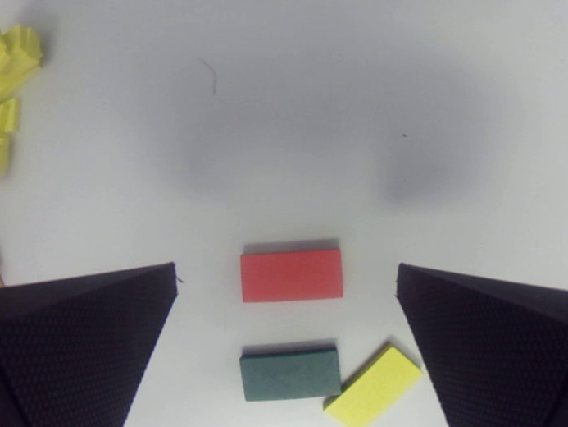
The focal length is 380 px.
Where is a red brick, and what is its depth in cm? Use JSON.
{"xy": [291, 273], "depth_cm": 15.1}
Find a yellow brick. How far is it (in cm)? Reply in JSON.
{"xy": [371, 388], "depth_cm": 13.9}
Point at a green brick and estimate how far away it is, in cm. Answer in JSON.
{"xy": [291, 373], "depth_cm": 14.3}
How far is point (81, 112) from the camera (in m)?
0.178
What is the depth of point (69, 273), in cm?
16.2
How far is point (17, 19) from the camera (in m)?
0.199
